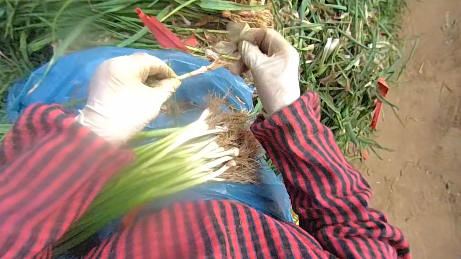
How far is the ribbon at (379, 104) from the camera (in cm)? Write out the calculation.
Edges: (384, 78), (375, 129)
Real span ≈ 15.6 cm
Span in pixels = √((384 - 375)² + (129 - 78)²) = 52 px
Focal length ≈ 220 px
Depth = focal length · real span / span in pixels = 220 · 15.6 / 52 = 66.0 cm
